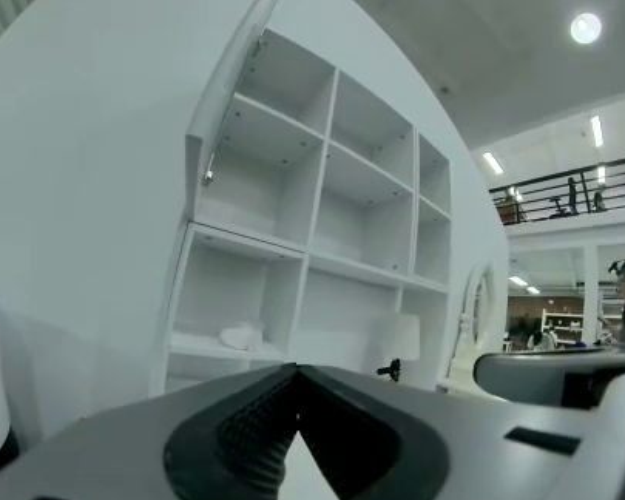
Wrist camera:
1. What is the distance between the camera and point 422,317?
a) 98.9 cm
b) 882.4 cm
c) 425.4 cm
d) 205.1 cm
a
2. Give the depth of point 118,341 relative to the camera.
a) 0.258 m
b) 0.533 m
b
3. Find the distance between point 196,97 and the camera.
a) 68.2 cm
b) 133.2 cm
a
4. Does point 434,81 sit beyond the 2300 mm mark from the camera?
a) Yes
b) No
a
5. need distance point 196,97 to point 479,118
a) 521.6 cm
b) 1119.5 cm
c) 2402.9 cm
a
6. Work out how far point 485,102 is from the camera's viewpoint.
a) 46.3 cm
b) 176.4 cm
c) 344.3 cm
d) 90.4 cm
c
